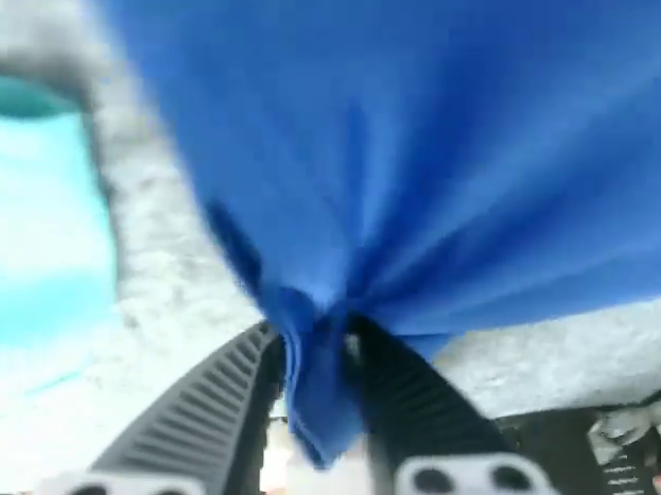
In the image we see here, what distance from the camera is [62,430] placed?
0.718 ft

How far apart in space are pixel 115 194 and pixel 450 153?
0.079 m

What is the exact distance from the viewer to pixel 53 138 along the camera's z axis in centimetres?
9.3

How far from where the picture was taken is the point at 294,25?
0.086m

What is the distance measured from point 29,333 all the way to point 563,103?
143 mm

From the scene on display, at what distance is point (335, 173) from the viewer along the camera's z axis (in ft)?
0.355

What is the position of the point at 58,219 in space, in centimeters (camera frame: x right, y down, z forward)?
(-6.2, -0.6, 10.9)

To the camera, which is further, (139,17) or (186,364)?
(186,364)

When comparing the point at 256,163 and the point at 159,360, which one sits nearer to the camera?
the point at 256,163

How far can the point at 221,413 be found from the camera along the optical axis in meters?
0.090

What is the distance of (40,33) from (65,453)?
0.731 ft

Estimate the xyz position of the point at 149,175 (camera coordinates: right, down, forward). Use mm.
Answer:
(-42, -17, 112)

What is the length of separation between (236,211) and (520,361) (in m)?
0.151

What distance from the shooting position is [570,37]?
0.094 m

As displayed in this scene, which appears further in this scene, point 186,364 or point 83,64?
point 186,364

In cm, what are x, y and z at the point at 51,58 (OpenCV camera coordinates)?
(-5.3, -3.6, 9.1)

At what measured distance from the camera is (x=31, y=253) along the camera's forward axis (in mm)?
116

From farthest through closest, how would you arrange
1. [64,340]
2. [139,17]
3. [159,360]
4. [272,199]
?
[159,360]
[64,340]
[272,199]
[139,17]

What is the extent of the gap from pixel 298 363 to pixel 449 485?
0.056 metres

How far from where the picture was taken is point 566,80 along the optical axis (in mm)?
99

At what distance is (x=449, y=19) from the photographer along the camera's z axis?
0.287 feet

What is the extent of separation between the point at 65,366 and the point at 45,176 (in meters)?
0.066

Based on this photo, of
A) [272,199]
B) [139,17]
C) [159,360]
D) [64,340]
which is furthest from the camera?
[159,360]
